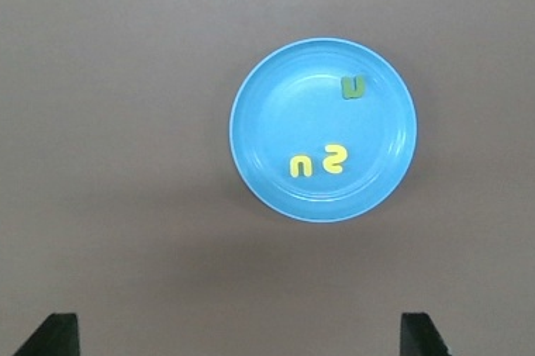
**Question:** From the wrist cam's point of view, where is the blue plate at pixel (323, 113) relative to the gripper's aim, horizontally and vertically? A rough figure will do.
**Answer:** 6 centimetres right, 3 centimetres up

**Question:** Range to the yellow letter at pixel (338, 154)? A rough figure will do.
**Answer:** 59 centimetres

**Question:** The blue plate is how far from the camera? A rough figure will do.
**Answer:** 59 centimetres

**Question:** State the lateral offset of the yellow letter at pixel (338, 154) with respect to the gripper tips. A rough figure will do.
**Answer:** 8 centimetres right

